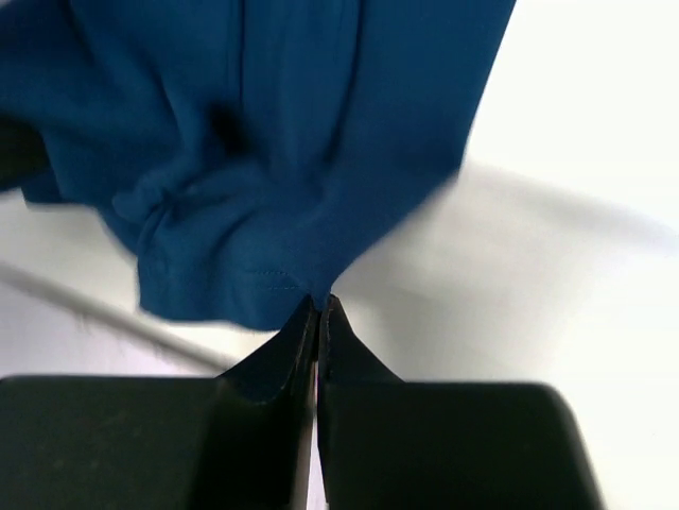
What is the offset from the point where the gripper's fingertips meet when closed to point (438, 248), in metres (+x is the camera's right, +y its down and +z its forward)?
(0.050, -0.022, 0.034)

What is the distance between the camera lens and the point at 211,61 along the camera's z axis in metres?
0.169

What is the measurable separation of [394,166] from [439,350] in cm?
9.0

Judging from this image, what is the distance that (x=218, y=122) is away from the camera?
17.8cm

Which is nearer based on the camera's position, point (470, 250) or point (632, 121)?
point (632, 121)

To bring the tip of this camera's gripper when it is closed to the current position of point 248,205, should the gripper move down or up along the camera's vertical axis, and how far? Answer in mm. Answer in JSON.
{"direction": "up", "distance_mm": 39}

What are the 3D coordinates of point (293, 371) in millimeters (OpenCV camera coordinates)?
(-9, 22, 82)

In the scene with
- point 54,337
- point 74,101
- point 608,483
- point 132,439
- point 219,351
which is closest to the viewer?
point 132,439

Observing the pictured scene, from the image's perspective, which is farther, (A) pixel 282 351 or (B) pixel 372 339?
(B) pixel 372 339

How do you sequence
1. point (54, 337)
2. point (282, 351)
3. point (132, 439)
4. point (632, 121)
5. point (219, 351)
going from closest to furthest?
point (132, 439) → point (282, 351) → point (632, 121) → point (219, 351) → point (54, 337)

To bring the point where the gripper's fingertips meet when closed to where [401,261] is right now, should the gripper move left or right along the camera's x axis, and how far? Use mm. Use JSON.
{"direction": "right", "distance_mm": 34}

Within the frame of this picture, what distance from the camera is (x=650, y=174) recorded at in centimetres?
14.9

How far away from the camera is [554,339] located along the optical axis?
0.181 m

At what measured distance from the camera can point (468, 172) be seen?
0.552 feet

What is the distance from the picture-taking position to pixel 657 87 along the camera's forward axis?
0.460ft

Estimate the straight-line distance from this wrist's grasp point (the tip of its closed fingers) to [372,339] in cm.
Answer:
6.8

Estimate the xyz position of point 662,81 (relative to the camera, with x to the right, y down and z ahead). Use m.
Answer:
(0.109, -0.061, 0.139)

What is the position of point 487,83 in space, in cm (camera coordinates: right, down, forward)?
(5.5, -6.7, 15.5)

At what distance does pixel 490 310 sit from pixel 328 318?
9.7 centimetres

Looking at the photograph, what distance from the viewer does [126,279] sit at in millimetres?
248

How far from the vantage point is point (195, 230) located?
162 millimetres

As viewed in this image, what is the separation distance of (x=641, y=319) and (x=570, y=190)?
0.201 ft

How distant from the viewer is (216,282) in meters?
0.171

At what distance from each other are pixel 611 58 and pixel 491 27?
42 millimetres

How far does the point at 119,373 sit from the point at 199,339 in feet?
0.264

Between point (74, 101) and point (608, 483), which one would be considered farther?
point (608, 483)
